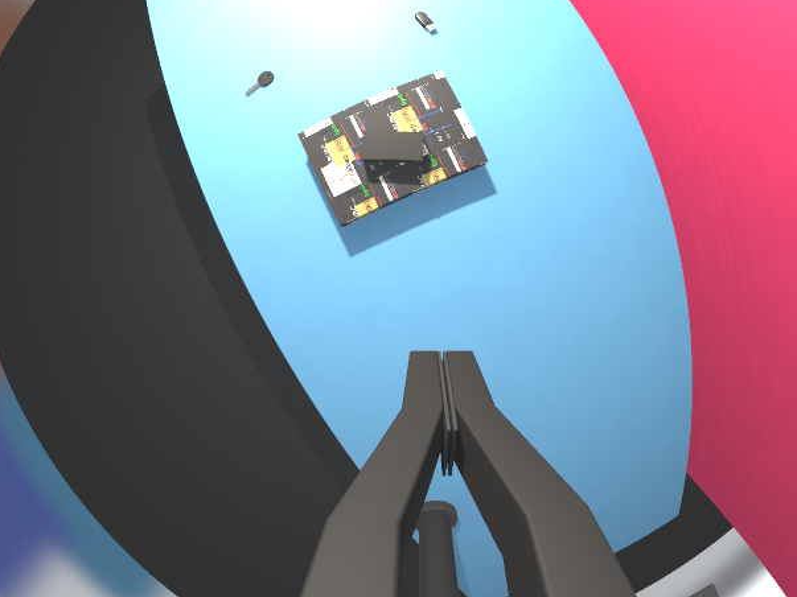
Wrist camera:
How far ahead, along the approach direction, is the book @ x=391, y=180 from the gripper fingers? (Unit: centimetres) 31.5 cm more.
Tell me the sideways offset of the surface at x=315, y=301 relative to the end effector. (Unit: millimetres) Something like 148 mm to the left.
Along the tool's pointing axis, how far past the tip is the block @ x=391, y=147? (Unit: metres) It's 0.301 m.
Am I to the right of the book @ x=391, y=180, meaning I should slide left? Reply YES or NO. YES
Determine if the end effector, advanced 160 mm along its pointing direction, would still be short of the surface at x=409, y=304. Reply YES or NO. YES
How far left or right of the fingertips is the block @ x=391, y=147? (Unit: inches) Around 1.4 in to the left.
